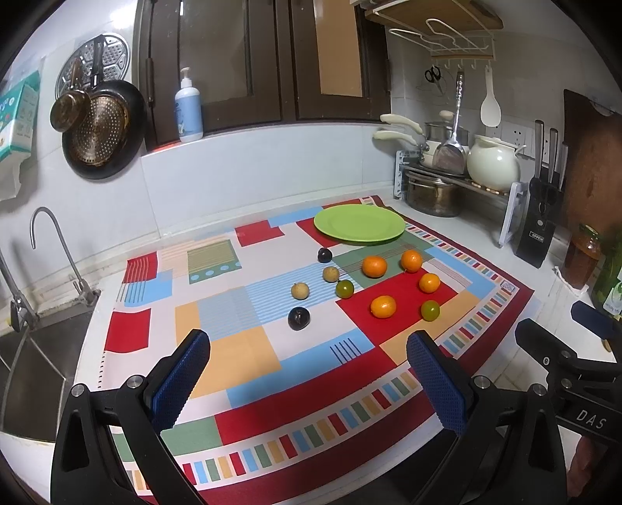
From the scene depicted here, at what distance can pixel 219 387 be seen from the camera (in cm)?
23.8

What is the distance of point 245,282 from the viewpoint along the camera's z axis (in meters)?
0.410

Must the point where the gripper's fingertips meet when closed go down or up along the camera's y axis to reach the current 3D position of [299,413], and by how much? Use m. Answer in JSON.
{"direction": "down", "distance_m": 0.121}

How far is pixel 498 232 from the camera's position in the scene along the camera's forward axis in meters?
0.535

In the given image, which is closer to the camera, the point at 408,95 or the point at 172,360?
the point at 172,360

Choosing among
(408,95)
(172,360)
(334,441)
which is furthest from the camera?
(408,95)

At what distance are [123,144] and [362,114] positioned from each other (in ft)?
2.255

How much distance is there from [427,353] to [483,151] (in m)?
0.584

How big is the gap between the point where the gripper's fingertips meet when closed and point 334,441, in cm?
14.8

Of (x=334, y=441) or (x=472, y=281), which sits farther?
(x=472, y=281)

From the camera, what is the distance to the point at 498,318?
28.3cm

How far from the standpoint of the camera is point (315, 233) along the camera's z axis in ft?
1.827

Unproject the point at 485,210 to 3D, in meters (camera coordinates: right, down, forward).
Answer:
(0.596, -0.176, 0.628)

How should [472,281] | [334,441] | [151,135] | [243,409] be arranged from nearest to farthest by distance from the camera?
[334,441], [243,409], [472,281], [151,135]

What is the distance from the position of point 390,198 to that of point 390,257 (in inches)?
15.30

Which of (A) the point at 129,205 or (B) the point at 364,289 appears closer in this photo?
(B) the point at 364,289

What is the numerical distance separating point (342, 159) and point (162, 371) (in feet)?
2.209

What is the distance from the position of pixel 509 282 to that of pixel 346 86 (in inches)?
27.57

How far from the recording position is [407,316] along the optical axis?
1.042 ft

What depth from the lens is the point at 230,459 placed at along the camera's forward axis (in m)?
0.164

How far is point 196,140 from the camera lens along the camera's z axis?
45.6 centimetres

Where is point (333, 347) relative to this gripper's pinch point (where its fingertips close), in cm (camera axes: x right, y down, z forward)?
(3.1, 7.0, 15.4)

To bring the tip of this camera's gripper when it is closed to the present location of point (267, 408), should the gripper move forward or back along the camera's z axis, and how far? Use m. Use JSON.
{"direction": "forward", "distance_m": 0.086}

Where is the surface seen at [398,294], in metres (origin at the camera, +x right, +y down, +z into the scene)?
(0.143, 0.049, 0.359)

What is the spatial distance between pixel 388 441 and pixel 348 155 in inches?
26.31

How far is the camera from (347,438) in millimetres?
184

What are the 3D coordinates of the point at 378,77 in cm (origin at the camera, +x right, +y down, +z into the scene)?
(23.5, -62.5, 60.2)
